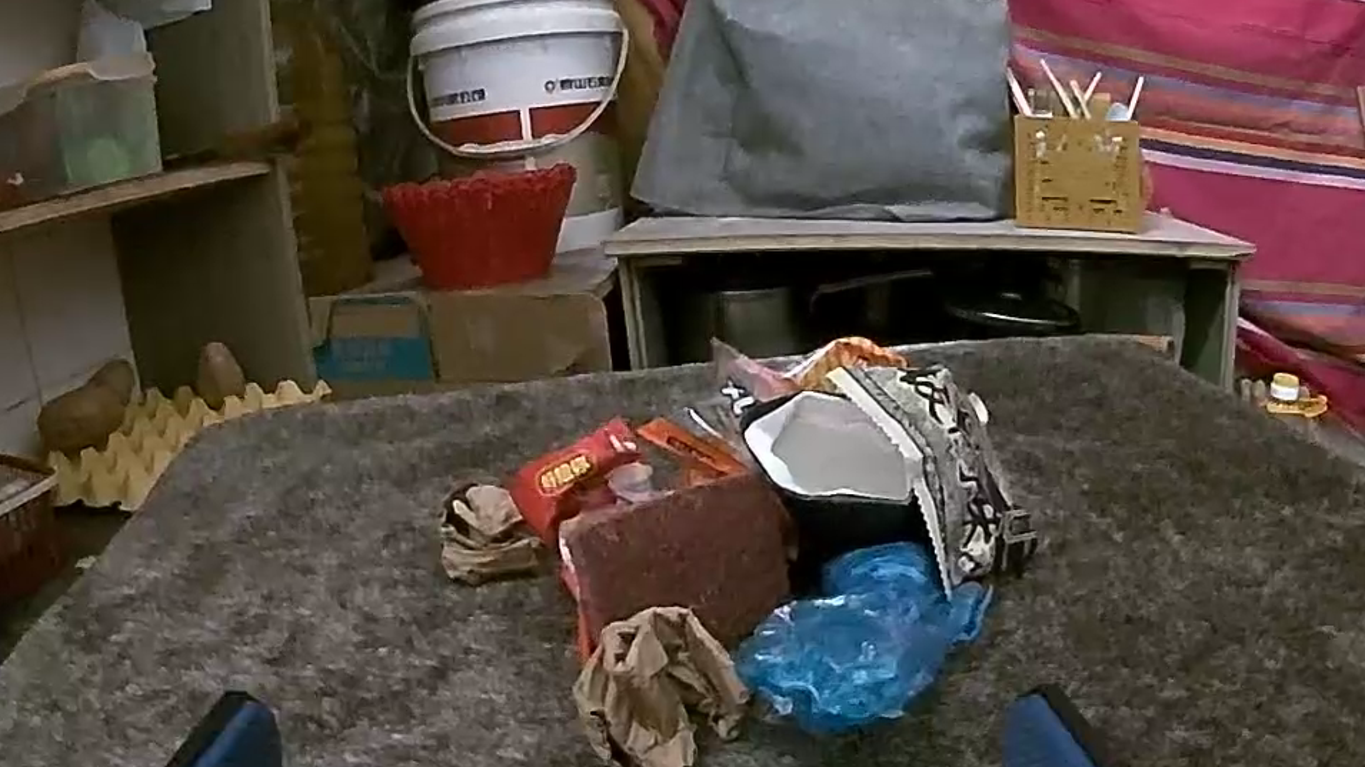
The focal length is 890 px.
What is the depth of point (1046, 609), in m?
0.319
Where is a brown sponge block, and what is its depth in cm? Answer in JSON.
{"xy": [676, 552], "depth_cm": 31.3}
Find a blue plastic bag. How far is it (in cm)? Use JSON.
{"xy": [859, 633], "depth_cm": 23.8}
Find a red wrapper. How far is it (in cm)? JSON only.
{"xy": [573, 476], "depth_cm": 31.8}
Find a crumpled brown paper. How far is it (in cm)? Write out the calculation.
Location: (659, 694)
Endpoints: (593, 744), (717, 640)
Apparent size = sqrt((717 - 593)**2 + (744 - 640)**2) = 162 px
Actual size ~ 5.1 cm
Depth = focal length * actual size / apparent size = 890 * 5.1 / 162 = 28.0 cm
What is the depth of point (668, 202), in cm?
117.2
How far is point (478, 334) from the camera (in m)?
0.925
